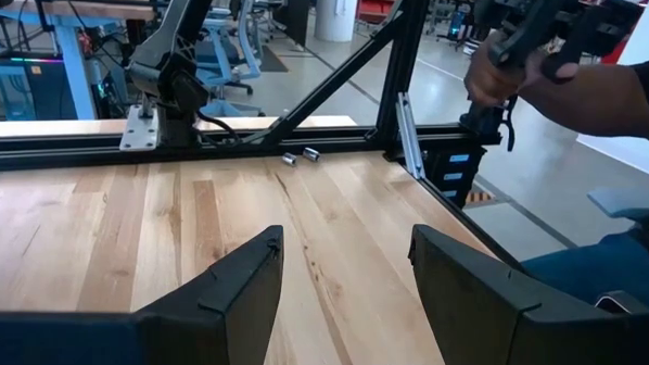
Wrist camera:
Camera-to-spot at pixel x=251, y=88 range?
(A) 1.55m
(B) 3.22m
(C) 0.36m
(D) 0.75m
(B)

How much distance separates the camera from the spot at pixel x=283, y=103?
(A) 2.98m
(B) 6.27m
(A)

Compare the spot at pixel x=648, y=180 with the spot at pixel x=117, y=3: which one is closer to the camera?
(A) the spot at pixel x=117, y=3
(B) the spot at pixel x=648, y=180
(A)

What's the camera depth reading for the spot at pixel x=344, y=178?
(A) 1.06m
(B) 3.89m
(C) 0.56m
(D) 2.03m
(C)

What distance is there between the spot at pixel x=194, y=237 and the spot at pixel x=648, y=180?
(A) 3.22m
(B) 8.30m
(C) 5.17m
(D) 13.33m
(A)

